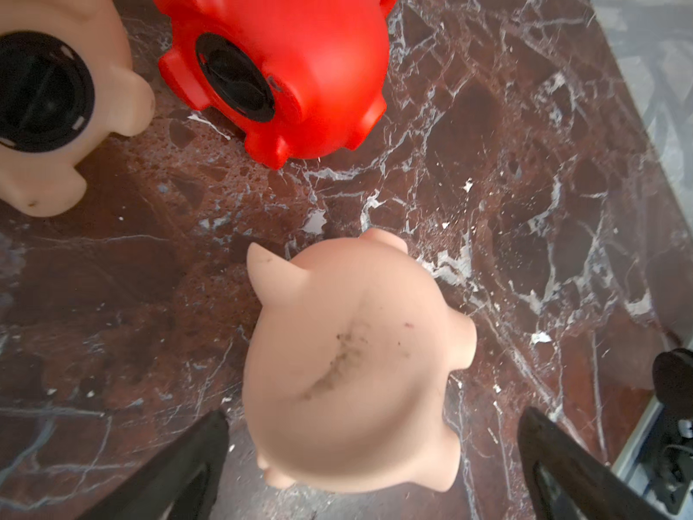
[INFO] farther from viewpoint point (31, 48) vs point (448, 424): point (448, 424)
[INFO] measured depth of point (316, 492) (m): 0.188
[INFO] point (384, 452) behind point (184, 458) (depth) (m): 0.030
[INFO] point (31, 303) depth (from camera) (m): 0.162
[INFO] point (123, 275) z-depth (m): 0.176
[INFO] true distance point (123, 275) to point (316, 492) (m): 0.169
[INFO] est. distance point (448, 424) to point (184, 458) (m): 0.207
